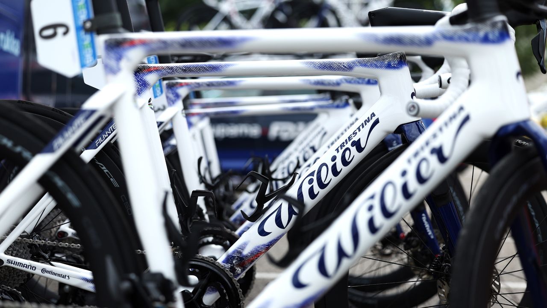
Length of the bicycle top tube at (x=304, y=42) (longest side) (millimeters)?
Around 540 mm long.
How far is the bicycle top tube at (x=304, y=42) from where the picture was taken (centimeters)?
Estimated at 105.2 cm.
